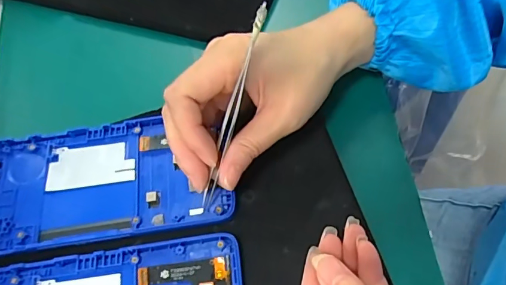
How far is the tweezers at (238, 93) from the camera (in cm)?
22.2
